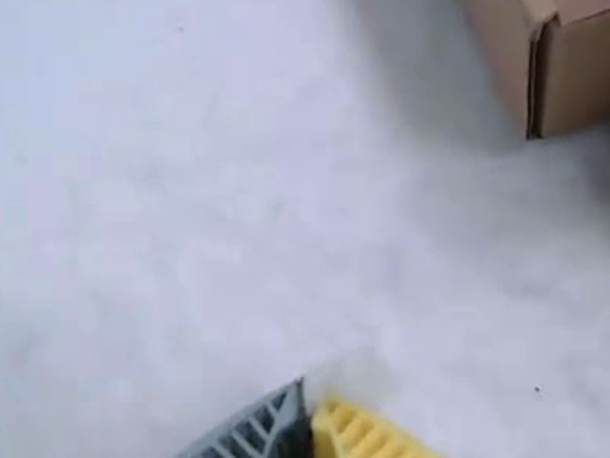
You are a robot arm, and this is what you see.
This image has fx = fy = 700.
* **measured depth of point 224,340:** 203 millimetres
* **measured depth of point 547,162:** 192 millimetres
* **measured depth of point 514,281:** 181 millimetres
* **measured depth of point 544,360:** 169 millimetres
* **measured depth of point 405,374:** 180 millimetres
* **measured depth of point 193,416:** 196 millimetres
